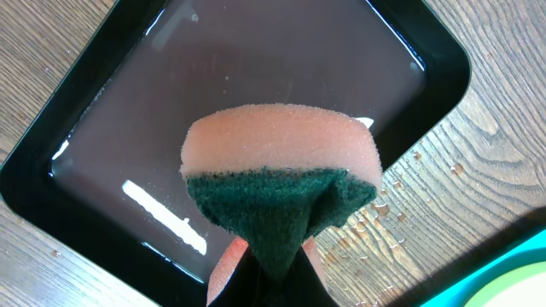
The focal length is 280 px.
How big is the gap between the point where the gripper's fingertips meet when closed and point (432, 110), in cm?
15.2

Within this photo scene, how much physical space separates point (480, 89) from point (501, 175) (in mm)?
78

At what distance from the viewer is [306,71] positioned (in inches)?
7.90

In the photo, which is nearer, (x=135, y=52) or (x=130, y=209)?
(x=135, y=52)

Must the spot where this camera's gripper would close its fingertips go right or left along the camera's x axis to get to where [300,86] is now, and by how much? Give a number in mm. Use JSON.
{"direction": "right", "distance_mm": 21}

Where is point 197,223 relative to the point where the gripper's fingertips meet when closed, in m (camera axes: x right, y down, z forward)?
(-0.064, 0.024, 0.138)

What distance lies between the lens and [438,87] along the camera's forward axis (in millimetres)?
190

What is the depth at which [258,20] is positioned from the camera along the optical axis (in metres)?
0.190

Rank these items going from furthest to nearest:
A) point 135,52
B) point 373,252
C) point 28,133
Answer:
point 373,252, point 135,52, point 28,133

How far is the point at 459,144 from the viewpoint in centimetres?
22.2

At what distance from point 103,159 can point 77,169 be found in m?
0.023

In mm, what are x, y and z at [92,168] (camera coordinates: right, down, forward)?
(-143, 11, 217)

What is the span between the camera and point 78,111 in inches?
7.79

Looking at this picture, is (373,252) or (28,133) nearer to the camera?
(28,133)

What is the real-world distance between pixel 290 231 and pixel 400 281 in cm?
24.4

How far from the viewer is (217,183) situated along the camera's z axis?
0.066 meters

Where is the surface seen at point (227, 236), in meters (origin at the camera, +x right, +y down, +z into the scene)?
(-0.040, 0.071, 0.238)

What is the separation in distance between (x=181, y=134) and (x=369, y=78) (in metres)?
0.147

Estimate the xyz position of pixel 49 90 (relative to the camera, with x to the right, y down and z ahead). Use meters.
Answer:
(-0.166, -0.047, 0.203)

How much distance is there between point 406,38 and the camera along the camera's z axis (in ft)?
0.629

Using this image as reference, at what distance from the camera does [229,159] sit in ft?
0.221

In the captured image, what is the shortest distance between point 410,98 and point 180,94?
17.1 centimetres

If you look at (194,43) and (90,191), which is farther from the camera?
(90,191)

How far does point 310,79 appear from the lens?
0.664 ft

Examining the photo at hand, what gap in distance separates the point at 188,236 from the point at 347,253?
141 millimetres

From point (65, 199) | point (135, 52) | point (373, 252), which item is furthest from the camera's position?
point (373, 252)

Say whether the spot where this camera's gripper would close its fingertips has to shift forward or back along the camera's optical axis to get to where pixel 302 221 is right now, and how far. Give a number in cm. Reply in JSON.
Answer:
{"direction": "back", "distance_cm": 2.6}
